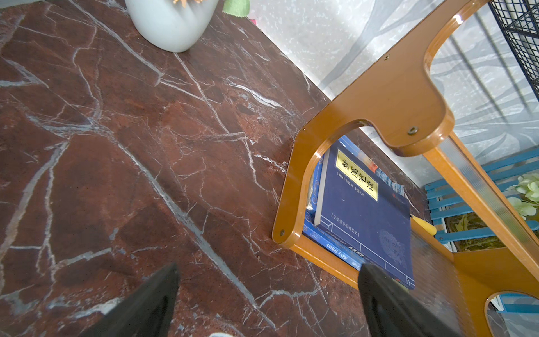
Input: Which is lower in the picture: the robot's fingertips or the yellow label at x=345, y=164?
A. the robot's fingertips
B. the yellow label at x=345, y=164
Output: A
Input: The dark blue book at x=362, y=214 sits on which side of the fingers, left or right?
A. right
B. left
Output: A
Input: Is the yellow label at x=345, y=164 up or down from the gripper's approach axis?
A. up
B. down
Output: B
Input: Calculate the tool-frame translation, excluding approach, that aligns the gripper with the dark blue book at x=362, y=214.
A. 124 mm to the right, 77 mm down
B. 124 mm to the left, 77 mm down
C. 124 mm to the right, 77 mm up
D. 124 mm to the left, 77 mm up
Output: A
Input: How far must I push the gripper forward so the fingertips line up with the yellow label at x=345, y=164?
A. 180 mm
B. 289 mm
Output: A
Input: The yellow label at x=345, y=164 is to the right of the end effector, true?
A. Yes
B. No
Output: A
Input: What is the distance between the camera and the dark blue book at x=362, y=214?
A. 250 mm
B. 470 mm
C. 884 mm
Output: A
